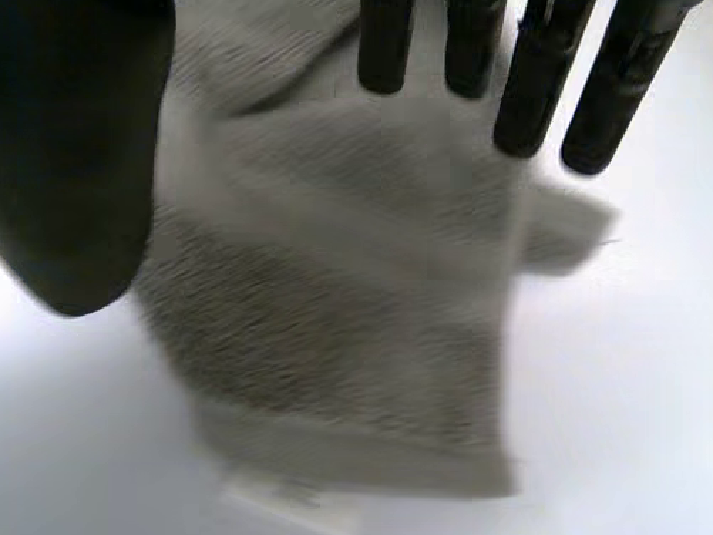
Query: Let me know the depth of the white label located at x=289, y=504.
Result: ~19.6 cm
Query: Give me the range from the camera to the surface at x=426, y=387.
Result: ~22.9 cm
Query: Depth of the surface at x=488, y=512 from the viewer?
Result: ~21.5 cm
